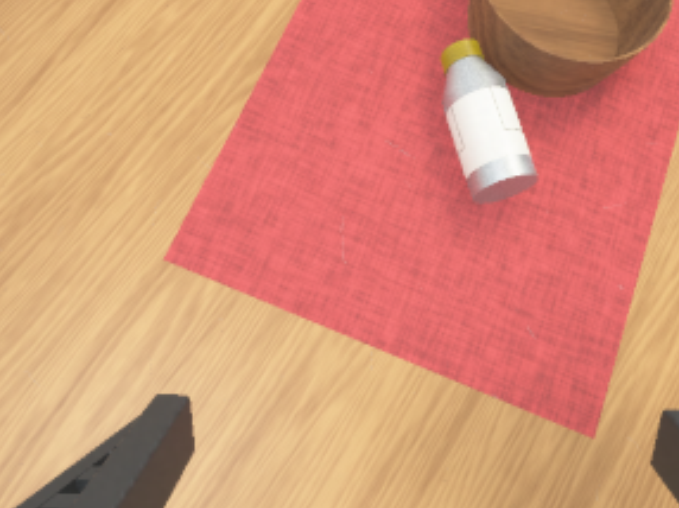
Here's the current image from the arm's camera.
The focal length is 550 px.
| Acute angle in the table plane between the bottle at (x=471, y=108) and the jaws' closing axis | 73° |
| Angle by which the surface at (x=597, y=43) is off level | 0° |
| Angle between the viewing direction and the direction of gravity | 17° |
